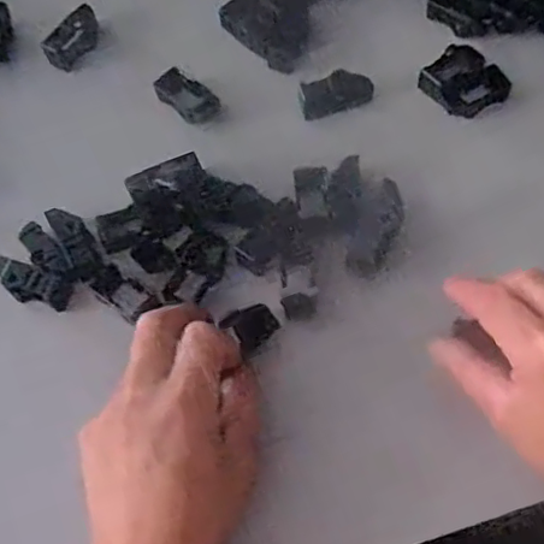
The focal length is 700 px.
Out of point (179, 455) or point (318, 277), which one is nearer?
point (179, 455)

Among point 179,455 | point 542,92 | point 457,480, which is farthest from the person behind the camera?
point 542,92

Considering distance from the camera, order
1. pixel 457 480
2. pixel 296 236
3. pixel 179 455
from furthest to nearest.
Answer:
pixel 296 236
pixel 457 480
pixel 179 455

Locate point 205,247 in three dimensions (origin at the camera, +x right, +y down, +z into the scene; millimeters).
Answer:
(-42, -15, 439)

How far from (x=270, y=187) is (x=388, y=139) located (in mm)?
86

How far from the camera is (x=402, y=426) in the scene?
403mm

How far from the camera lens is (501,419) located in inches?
13.68

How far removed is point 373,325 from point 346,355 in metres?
0.025

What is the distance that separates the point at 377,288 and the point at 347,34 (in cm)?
20.5

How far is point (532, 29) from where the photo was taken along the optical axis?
0.505 meters

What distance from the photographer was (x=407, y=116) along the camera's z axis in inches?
18.57

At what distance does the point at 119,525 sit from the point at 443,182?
0.278m

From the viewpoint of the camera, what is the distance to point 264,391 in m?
0.390

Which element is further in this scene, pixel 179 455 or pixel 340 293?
pixel 340 293

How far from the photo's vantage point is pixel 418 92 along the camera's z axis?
48.2cm

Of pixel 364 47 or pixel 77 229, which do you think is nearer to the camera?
pixel 77 229

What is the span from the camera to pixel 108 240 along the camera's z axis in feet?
1.443

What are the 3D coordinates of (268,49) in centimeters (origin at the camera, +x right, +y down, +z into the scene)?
(-0.2, -16.1, 51.0)

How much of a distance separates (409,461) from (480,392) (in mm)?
69

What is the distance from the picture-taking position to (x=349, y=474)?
1.280 feet

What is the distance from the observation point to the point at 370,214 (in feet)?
1.428

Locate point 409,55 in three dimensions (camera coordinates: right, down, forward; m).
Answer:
(0.099, -0.155, 0.501)

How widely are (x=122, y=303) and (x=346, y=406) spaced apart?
0.148 m
